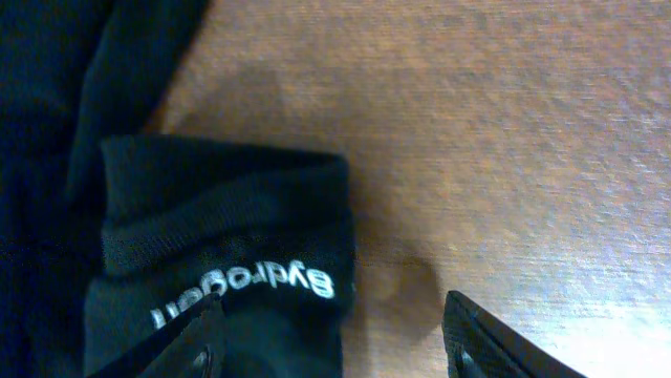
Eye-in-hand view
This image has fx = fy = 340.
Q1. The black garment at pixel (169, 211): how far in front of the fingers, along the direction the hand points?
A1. 0.8 centimetres.

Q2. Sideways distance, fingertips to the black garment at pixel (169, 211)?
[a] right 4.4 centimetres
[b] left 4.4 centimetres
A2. b

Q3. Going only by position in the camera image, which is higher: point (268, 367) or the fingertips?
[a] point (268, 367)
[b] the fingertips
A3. b

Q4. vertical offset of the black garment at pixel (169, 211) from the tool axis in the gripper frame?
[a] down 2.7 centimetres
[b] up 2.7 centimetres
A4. b

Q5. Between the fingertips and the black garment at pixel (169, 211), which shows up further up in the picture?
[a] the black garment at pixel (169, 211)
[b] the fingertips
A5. a

